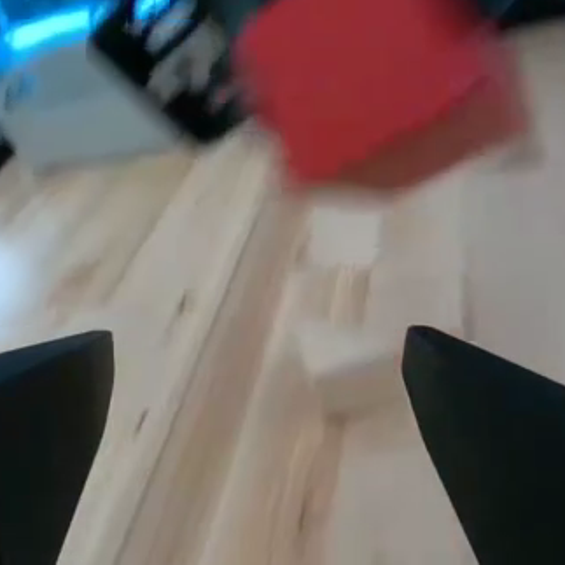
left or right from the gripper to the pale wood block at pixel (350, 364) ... Right
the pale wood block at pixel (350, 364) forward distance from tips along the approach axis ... 3.7 in
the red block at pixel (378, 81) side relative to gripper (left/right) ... Right
